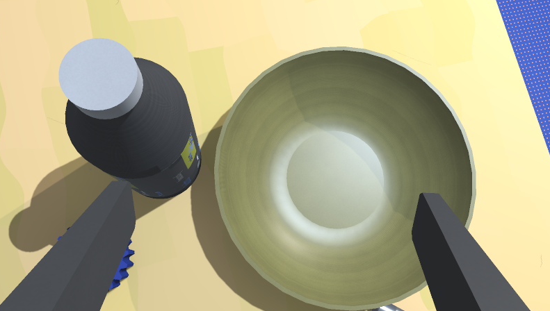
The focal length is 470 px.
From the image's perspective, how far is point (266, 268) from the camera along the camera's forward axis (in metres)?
0.322

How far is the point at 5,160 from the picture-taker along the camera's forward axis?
352mm

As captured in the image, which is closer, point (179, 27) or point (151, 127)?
point (151, 127)

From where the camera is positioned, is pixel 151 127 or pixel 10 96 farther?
pixel 10 96

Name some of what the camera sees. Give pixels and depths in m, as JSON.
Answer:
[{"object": "bottle", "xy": [131, 119], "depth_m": 0.203}, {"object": "bowl", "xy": [339, 175], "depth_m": 0.373}]

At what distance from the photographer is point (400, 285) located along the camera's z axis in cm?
33.1

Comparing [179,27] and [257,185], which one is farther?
[179,27]

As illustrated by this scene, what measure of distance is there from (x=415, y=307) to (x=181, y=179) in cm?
20.7

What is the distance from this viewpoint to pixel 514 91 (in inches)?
16.07

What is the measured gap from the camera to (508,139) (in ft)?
1.309

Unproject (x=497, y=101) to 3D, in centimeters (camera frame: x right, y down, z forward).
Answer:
(19.2, -4.7, 40.5)

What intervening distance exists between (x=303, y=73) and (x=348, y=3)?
9.3 cm

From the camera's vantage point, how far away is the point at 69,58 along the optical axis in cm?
18.2

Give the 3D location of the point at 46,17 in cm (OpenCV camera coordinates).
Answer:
(-18.6, -11.2, 37.7)

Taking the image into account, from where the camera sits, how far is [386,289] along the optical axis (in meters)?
0.332

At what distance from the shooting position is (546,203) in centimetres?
39.1

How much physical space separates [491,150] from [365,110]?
0.377 feet

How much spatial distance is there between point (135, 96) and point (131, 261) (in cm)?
19.7
